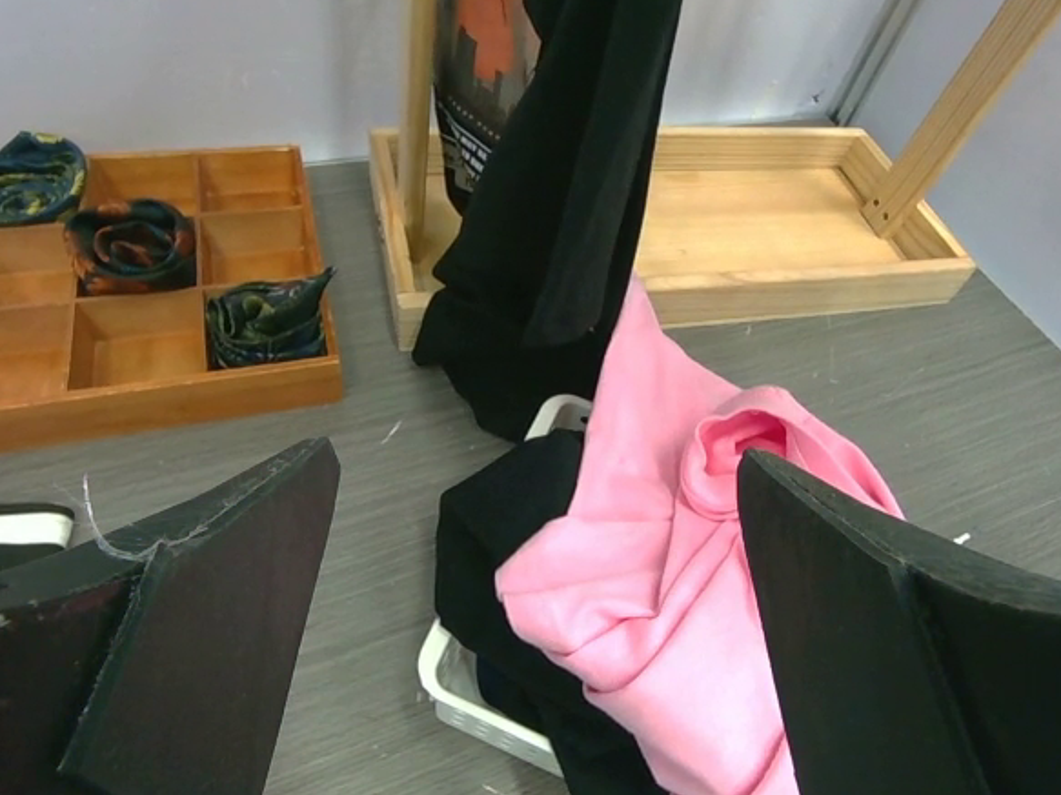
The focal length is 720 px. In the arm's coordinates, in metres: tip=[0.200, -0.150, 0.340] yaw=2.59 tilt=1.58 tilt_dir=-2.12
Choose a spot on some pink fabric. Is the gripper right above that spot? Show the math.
Pink fabric: pixel (632, 593)
Spot straight below the gripper: (444, 780)
Gap right in the picture ≈ 0.064 m
Gap up in the picture ≈ 0.039 m
Picture right, in the arm's axes = (cos(yaw), sin(yaw)) = (cos(2.59), sin(2.59)) = (-0.852, 0.524)
Picture up, in the arm's axes = (-sin(yaw), cos(yaw)) = (-0.524, -0.852)
Move = gap right * picture right + gap up * picture up = 0.064 * (-0.852, 0.524) + 0.039 * (-0.524, -0.852) = (-0.075, 0.000) m
Goal = tip + move = (0.200, -0.150) + (-0.075, 0.000) = (0.125, -0.150) m
Distance to move = sqrt((-0.075)^2 + 0.000^2) = 0.075 m
Lined up (within 0.02 m)? 0.075 >= 0.02, so no
